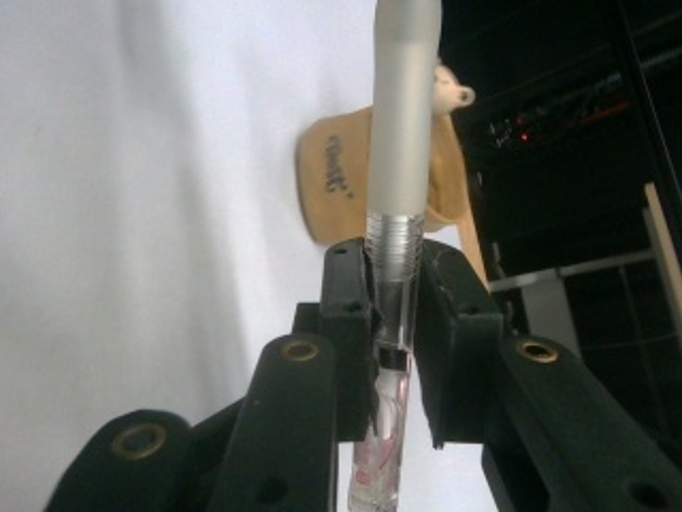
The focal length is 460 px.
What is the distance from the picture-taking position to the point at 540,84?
137.3 cm

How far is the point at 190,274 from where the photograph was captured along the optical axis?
0.207 metres

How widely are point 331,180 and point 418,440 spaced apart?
0.606 feet

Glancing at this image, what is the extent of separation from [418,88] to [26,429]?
0.155 metres

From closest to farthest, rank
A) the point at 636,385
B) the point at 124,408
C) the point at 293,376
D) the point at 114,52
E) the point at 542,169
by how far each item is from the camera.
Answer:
the point at 293,376 < the point at 124,408 < the point at 114,52 < the point at 636,385 < the point at 542,169

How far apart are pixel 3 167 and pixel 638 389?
192.1 centimetres

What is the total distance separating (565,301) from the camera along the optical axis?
1605 mm

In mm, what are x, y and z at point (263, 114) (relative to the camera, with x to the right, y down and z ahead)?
(-45, -82, 268)

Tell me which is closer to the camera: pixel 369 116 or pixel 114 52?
pixel 114 52

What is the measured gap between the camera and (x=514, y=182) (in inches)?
76.00

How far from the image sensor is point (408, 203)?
0.301 ft

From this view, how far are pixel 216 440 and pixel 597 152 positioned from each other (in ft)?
6.556

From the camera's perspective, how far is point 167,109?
21.7cm

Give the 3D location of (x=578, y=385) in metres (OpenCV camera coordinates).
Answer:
(0.032, 0.017, 0.062)

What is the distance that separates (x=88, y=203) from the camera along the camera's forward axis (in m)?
0.179

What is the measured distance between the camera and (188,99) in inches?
8.99

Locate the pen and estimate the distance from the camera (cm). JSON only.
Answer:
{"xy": [403, 129], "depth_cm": 8.8}

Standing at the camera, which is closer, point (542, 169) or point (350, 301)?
point (350, 301)
